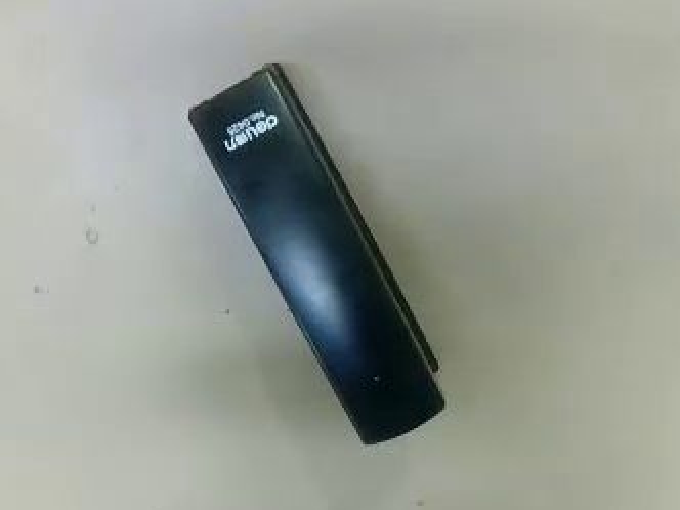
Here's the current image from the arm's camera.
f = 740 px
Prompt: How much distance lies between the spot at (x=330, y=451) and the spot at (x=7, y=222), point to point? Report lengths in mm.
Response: 145 millimetres

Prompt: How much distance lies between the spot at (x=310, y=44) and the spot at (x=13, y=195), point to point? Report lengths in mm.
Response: 114 millimetres

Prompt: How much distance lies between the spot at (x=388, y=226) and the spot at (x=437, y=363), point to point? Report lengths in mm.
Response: 53 millimetres

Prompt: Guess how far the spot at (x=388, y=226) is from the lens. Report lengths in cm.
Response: 25.1 centimetres

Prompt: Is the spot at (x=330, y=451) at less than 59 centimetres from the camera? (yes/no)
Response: yes

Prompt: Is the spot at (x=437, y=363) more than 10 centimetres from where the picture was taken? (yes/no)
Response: yes

